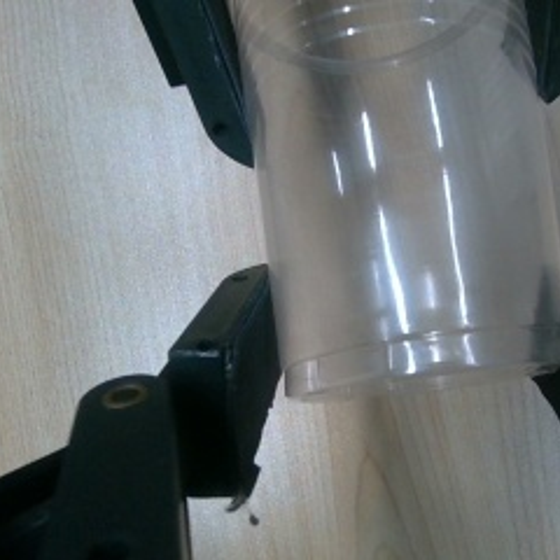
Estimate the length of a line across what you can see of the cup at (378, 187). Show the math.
Real span ≈ 5.0 cm
Opposite edges: (263, 204), (548, 164)
Span in the image = √((548 - 263)² + (204 - 164)²) = 288 px
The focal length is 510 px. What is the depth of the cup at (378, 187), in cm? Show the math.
Depth = focal length × real span / span in the image = 510 × 5.0 / 288 = 8.9 cm
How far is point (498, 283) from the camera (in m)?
0.080
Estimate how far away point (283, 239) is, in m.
0.087
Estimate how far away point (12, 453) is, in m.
0.169
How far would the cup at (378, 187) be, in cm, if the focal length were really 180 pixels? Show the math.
Depth = focal length × real span / span in the image = 180 × 5.0 / 288 = 3.1 cm
